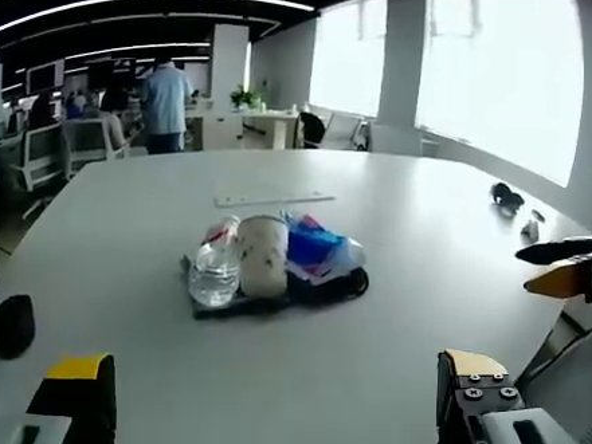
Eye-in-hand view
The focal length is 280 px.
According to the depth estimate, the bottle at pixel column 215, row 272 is 32.9cm from the camera.
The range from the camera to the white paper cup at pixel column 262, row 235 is 33.0cm.
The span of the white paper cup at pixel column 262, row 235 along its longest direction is 9.4cm.
